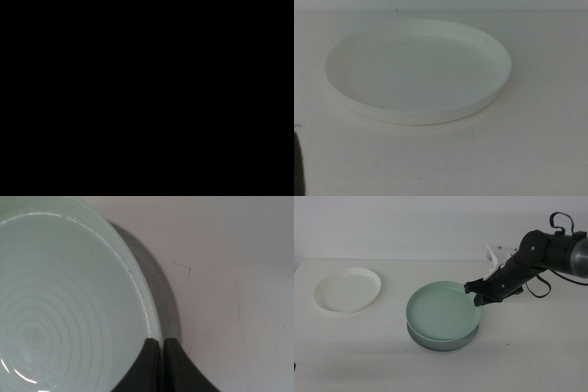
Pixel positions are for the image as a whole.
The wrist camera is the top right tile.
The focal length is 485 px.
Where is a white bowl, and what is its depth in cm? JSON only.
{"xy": [418, 69], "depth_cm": 50.2}
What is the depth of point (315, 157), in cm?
38.3
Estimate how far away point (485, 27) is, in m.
0.60
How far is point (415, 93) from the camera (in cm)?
46.1
